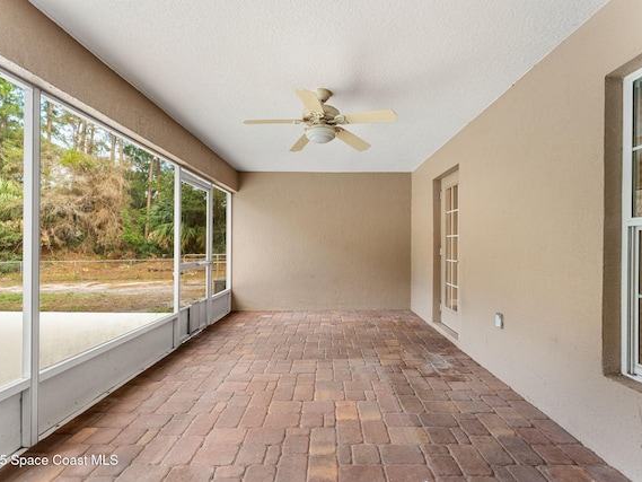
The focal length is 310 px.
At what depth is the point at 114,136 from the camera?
2734 millimetres

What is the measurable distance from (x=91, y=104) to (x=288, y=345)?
2.91m

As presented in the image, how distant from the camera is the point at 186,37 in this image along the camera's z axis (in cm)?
202

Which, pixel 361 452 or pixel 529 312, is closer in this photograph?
pixel 361 452

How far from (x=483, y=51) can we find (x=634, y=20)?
2.49 ft

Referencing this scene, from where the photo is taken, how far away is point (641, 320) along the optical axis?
5.37 ft

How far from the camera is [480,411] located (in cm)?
220

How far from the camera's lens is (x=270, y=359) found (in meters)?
3.25

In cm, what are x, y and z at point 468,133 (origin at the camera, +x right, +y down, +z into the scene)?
(162, -117, 337)

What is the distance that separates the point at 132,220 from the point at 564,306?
145 inches

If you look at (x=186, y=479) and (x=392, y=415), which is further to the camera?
(x=392, y=415)

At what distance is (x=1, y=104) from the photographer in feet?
5.92

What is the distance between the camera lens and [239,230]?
18.5ft

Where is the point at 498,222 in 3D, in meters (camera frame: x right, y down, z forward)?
(1.61, -0.16, 2.81)

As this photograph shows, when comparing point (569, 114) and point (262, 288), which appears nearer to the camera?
point (569, 114)

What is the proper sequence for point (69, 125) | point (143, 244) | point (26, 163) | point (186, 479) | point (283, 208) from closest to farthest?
point (186, 479) < point (26, 163) < point (69, 125) < point (143, 244) < point (283, 208)

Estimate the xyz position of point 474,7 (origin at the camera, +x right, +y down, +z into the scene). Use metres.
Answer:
(0.85, -1.30, 1.71)

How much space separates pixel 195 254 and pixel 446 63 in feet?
12.1

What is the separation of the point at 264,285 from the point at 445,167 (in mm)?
3550

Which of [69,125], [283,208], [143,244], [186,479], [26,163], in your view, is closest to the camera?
[186,479]

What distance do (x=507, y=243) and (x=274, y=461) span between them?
2.40m

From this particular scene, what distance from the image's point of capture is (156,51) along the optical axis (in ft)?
7.09

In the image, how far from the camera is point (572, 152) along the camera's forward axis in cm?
193
